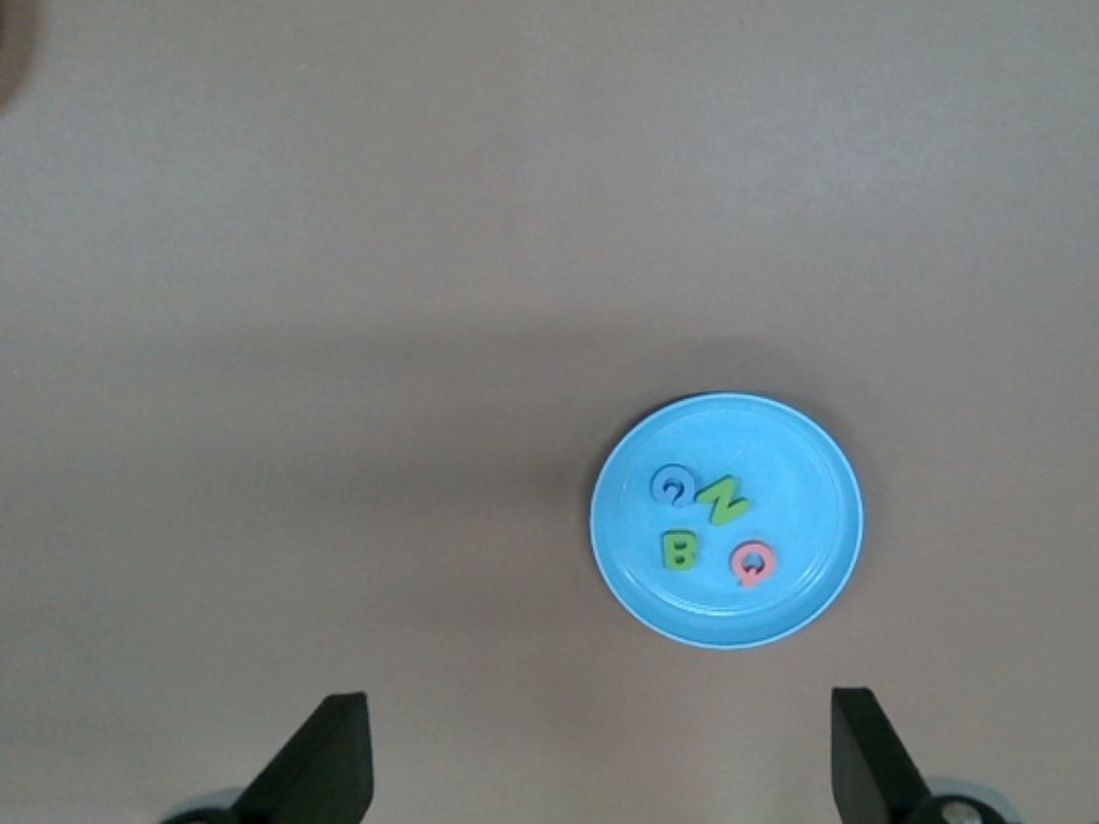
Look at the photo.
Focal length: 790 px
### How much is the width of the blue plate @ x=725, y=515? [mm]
~196 millimetres

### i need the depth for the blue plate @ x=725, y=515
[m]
~0.582 metres

